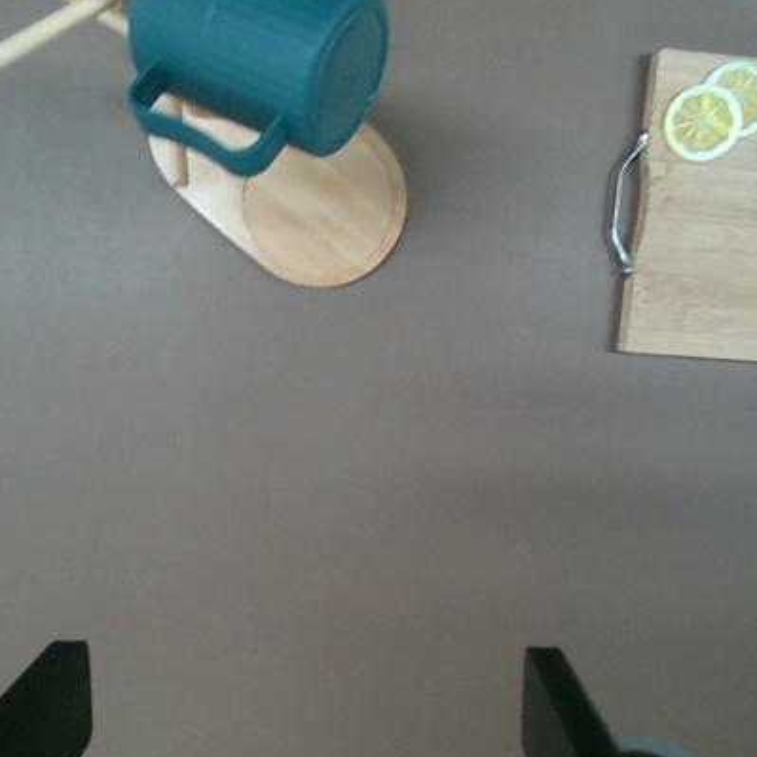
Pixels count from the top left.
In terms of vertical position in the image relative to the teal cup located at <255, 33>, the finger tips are further down.
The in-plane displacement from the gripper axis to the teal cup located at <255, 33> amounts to 3.3 cm to the left and 21.0 cm up.
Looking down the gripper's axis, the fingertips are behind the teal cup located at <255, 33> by 16.8 cm.
